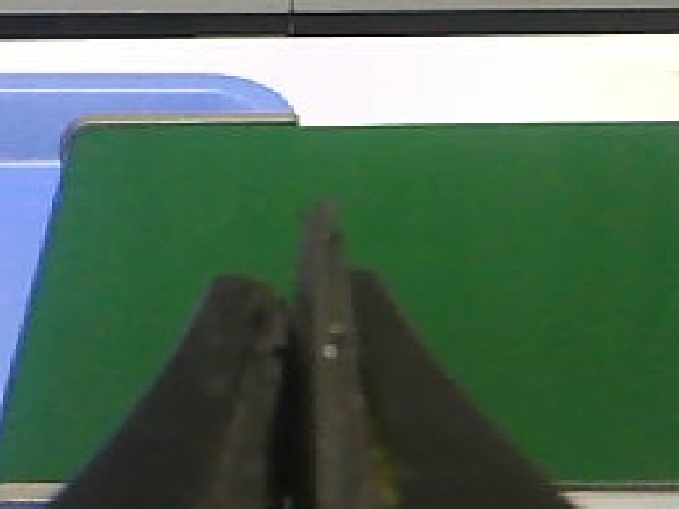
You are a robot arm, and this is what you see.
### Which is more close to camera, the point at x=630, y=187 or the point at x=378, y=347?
the point at x=378, y=347

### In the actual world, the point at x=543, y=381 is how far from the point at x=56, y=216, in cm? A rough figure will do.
16 centimetres

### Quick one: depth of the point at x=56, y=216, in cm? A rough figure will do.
40 centimetres

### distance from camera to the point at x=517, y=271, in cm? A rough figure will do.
38 centimetres

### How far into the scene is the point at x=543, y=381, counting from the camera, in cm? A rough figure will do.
35 centimetres

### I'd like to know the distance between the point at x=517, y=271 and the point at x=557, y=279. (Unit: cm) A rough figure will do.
1 centimetre

